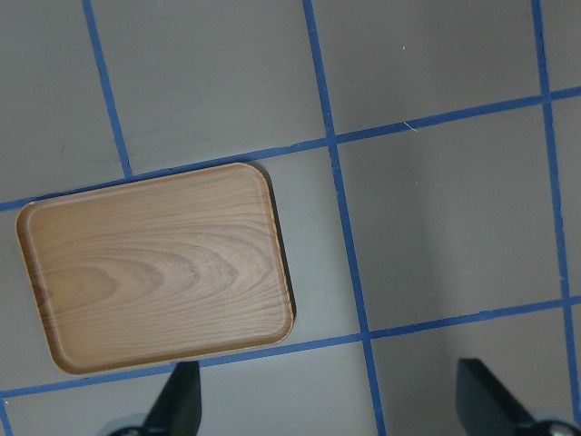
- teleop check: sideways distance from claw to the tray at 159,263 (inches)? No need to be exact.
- 7 inches to the left
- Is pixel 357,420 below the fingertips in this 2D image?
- yes
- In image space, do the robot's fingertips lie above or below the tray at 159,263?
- below
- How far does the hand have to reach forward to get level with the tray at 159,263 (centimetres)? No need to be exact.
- 35 centimetres
